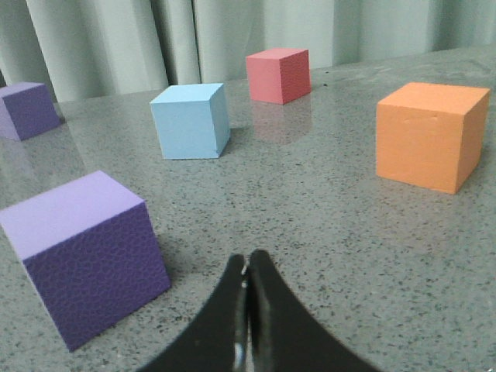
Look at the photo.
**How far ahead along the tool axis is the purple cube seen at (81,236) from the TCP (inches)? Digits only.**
2.5

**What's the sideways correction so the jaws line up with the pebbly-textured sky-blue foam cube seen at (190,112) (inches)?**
2.3 left

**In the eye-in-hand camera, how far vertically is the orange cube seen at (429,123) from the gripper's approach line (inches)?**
0.5 up

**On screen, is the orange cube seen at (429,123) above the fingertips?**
yes

